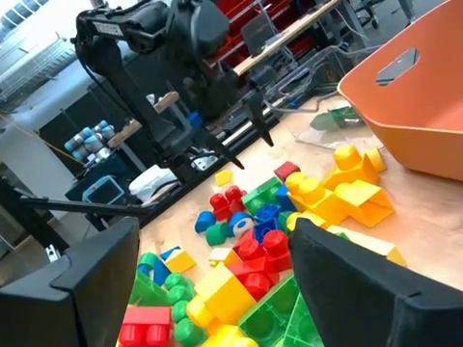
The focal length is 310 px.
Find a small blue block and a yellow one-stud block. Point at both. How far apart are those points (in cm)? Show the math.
Small blue block: pixel (206, 220), depth ≈ 54.6 cm
Yellow one-stud block: pixel (363, 197), depth ≈ 31.9 cm
Offset in the image plane ≈ 15.7 cm
Depth offset = 54.6 − 31.9 = 22.7 cm
Straight-line distance = √(offset in the image plane² + depth offset²) = √(15.7² + 22.7²) = 27.6 cm
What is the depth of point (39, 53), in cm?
389.3
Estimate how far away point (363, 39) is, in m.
3.250
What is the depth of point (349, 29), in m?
3.280
